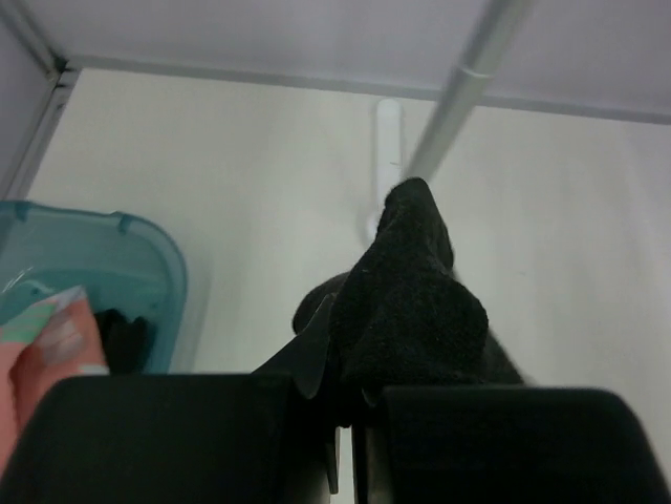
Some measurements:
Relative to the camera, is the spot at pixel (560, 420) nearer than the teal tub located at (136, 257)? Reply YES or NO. YES
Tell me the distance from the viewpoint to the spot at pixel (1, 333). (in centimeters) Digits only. 35
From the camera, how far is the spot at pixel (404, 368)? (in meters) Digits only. 0.07
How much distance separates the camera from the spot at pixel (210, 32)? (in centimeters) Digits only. 52
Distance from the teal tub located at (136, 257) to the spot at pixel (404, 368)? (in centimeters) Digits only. 41
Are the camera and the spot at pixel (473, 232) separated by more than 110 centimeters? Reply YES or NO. NO
